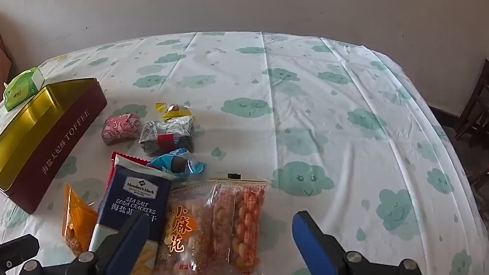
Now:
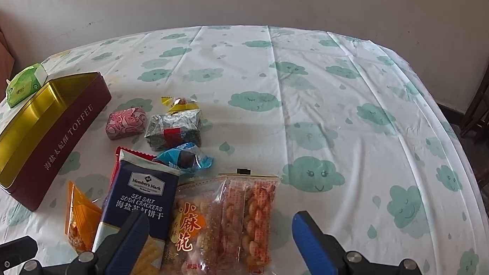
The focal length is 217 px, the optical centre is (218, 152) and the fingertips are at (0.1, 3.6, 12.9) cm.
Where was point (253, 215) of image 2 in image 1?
[243, 218]
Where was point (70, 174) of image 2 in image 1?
[67, 178]
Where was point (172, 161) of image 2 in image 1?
[165, 166]
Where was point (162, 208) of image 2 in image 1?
[156, 211]
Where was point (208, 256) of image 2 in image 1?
[199, 257]
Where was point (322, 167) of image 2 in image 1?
[311, 171]
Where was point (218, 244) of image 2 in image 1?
[209, 246]
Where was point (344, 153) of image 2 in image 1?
[334, 158]
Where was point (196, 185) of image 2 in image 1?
[188, 189]
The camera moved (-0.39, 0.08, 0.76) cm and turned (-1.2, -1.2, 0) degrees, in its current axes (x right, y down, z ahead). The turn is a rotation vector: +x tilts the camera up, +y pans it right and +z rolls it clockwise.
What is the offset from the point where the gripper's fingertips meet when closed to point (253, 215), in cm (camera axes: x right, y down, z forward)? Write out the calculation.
In image 1: (243, 218)
Lens distortion: small
With the camera's turn undone = (243, 218) rotated by (1.2, 1.2, 0) degrees = (247, 213)
Parallax in x = 247 - 253 = -6 px, too small to triangulate
Depth by eye ≈ 16.4 cm
Right of the camera ≈ 2.7 cm
Down from the camera ≈ 5.0 cm
Offset = (right, down, depth) - fingertips = (2.7, 5.0, 16.4) - (0.1, 3.6, 12.9) = (2.6, 1.4, 3.5) cm
Between the fingers? no
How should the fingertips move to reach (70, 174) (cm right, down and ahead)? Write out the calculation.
In image 1: (67, 178)
Lens distortion: too large to triangulate
Depth by eye ≈ 23.1 cm
Right of the camera ≈ -19.1 cm
Down from the camera ≈ 2.8 cm
Offset = (right, down, depth) - fingertips = (-19.1, 2.8, 23.1) - (0.1, 3.6, 12.9) = (-19.2, -0.8, 10.2) cm
Between the fingers? no
